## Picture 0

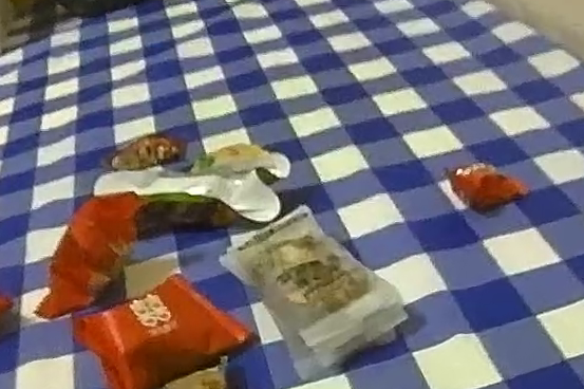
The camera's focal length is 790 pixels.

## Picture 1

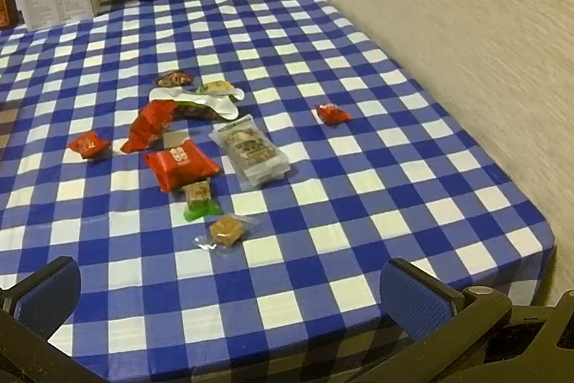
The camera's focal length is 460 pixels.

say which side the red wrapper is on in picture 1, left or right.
left
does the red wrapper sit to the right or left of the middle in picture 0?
left
